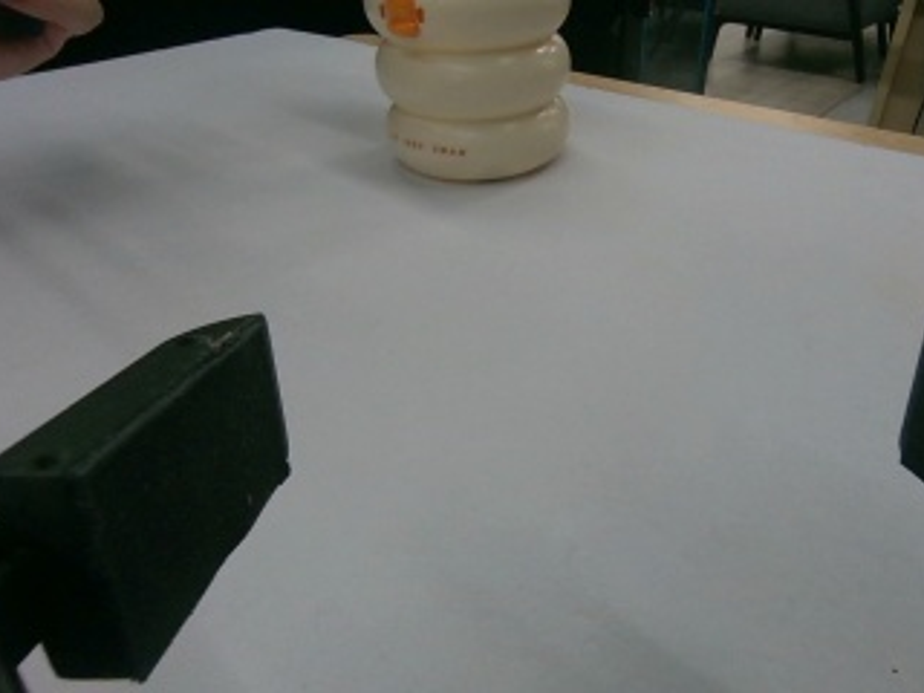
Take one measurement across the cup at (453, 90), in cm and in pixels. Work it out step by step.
True size ~ 9.1 cm
Endpoints: (382, 90), (561, 90)
Apparent size = 561 - 382 = 179 px
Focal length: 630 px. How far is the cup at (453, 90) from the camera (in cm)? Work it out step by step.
Distance from the camera = focal length * true size / apparent size = 630 * 9.1 / 179 = 32.0 cm
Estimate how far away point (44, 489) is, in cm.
5.4
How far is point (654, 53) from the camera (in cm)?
209.9
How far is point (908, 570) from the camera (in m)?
0.15
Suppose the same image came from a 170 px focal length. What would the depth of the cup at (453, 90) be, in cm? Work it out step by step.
Distance from the camera = focal length * true size / apparent size = 170 * 9.1 / 179 = 8.6 cm
